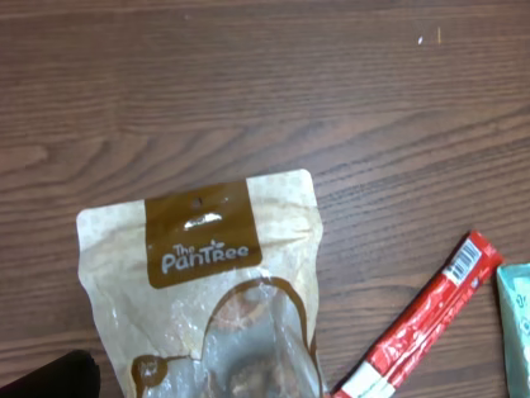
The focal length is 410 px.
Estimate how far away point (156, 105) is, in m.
0.28
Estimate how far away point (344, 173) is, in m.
0.30
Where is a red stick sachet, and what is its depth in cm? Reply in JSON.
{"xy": [403, 344], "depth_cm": 28.7}
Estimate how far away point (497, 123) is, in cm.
32.2
